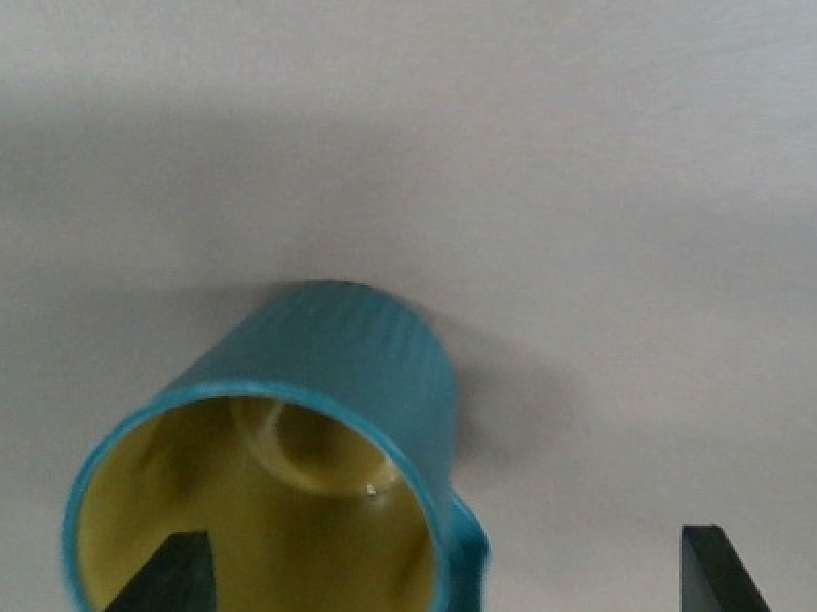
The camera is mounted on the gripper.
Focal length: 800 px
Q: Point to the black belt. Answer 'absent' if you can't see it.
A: absent
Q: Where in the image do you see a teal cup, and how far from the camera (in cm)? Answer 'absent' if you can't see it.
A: x=331, y=372, 18 centimeters
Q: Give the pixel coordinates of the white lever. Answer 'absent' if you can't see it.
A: absent
